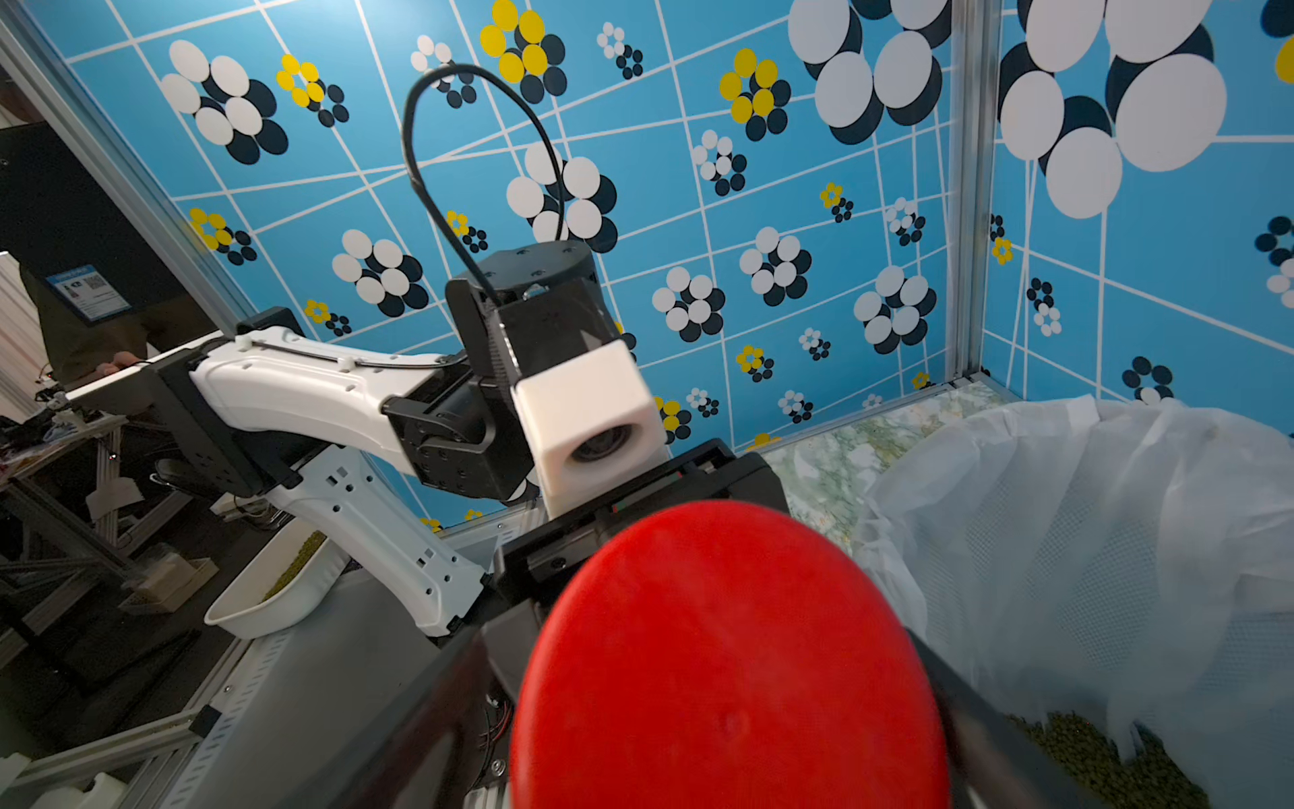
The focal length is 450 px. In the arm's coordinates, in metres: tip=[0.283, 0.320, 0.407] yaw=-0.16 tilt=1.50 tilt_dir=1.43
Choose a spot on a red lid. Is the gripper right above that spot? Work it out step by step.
Red lid: pixel (725, 675)
Spot straight below the gripper: (674, 652)
Offset right in the image ≈ 0.012 m
Offset up in the image ≈ -0.019 m
Image right, in the arm's axes = (cos(yaw), sin(yaw)) = (cos(-0.16), sin(-0.16)) = (0.987, -0.159)
Image up, in the arm's axes = (-sin(yaw), cos(yaw)) = (0.159, 0.987)
Move = offset right × image right + offset up × image up = 0.012 × (0.987, -0.159) + (-0.019) × (0.159, 0.987) = (0.009, -0.021) m
Goal = tip + move = (0.283, 0.320) + (0.009, -0.021) = (0.292, 0.299) m
Length of the move = √(0.009² + (-0.021)²) = 0.023 m
Lined up (within 0.02 m)? 0.023 ≥ 0.02, so no
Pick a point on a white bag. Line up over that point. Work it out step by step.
White bag: pixel (1075, 537)
Spot straight below the gripper: (674, 652)
Offset right in the image ≈ 0.234 m
Offset up in the image ≈ 0.167 m
Image right, in the arm's axes = (cos(yaw), sin(yaw)) = (cos(-0.16), sin(-0.16)) = (0.987, -0.159)
Image up, in the arm's axes = (-sin(yaw), cos(yaw)) = (0.159, 0.987)
Move = offset right × image right + offset up × image up = 0.234 × (0.987, -0.159) + 0.167 × (0.159, 0.987) = (0.258, 0.128) m
Goal = tip + move = (0.283, 0.320) + (0.258, 0.128) = (0.541, 0.448) m
Length of the move = √(0.258² + 0.128²) = 0.288 m
Lined up before the move (within 0.02 m)? 0.288 ≥ 0.02, so no
